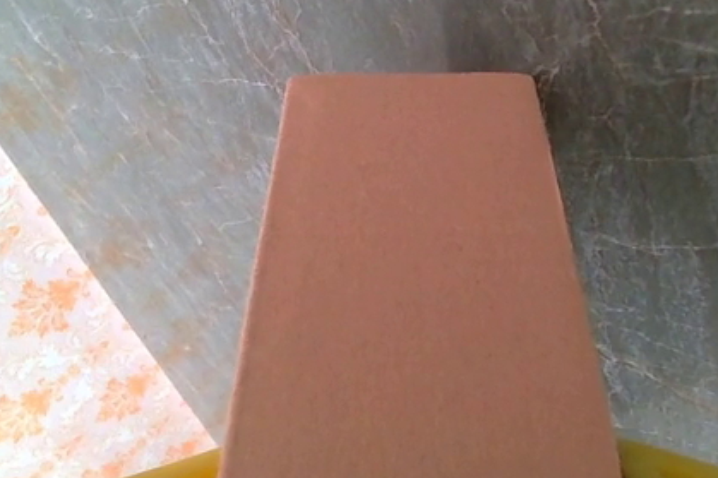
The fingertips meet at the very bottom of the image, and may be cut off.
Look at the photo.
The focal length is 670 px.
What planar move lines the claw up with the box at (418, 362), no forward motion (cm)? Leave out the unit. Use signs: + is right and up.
(-0.3, 2.5)
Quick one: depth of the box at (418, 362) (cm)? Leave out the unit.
7.4
